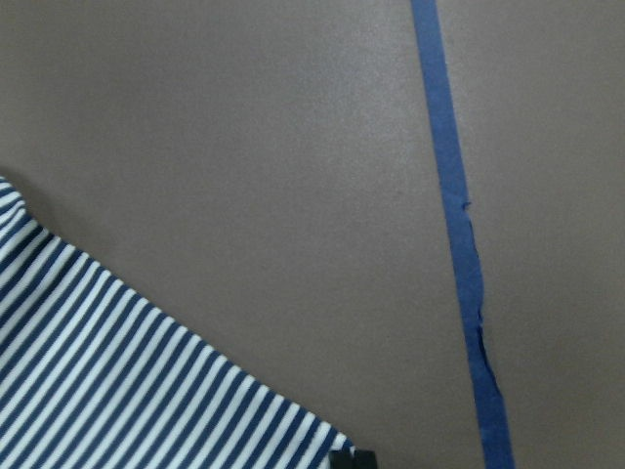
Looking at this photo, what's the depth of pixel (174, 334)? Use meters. Pixel (174, 334) has a depth from the camera of 0.170m.
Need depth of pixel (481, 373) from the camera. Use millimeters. The distance from the camera to pixel (481, 373) is 163mm.
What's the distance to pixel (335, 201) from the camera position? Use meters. The distance between the lens and pixel (335, 201) is 0.177m.
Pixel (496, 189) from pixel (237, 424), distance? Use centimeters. Measured point to point, pixel (496, 189) and pixel (237, 424) are 13.0cm apart.
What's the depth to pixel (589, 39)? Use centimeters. Looking through the camera, pixel (589, 39) is about 18.3cm away.
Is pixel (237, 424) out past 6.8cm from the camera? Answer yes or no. yes
